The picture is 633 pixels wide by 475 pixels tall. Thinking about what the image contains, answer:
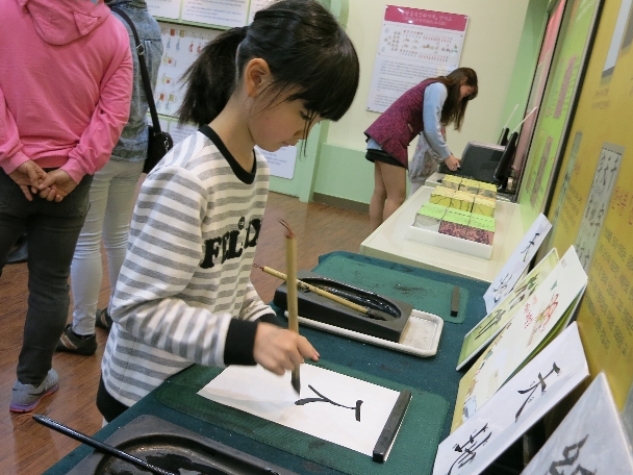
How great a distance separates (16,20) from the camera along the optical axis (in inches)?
50.8

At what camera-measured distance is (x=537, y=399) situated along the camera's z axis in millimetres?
621

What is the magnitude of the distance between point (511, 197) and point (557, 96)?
94 cm

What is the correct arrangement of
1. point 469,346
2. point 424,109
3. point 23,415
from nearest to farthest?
point 469,346 < point 23,415 < point 424,109

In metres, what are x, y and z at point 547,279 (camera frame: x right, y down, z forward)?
(0.38, 0.07, 0.95)

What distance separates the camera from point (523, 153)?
3.20 m

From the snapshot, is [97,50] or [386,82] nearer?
[97,50]

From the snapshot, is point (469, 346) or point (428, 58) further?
point (428, 58)

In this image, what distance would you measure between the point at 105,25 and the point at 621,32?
1.17 meters

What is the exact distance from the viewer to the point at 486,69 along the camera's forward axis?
469cm

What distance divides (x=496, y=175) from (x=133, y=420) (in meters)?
2.90

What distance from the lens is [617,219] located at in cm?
80

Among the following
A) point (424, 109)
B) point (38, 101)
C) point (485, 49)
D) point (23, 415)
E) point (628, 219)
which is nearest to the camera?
point (628, 219)

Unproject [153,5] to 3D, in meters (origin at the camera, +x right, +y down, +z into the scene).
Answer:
(-1.53, -2.18, 5.40)

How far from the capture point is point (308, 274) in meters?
1.24

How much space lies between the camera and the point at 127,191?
6.52ft

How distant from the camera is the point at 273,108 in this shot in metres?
0.83

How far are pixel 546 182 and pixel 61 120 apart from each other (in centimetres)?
140

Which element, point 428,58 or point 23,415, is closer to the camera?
point 23,415

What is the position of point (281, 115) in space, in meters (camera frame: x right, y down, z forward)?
(-0.05, -0.18, 0.83)

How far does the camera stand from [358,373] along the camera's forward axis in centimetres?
90

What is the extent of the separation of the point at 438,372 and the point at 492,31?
4262 mm

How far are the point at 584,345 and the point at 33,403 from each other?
152 cm
